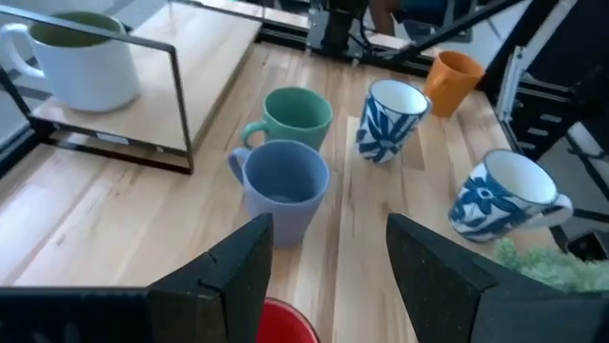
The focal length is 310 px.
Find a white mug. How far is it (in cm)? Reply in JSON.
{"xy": [508, 191], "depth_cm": 33.3}
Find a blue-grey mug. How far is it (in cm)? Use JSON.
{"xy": [387, 110], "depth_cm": 40.5}
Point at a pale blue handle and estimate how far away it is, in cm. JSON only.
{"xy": [240, 153], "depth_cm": 33.7}
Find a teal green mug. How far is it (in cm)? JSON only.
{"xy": [297, 115], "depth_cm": 42.3}
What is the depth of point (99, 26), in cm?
37.0
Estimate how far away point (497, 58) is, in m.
0.651
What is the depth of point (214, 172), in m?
0.419
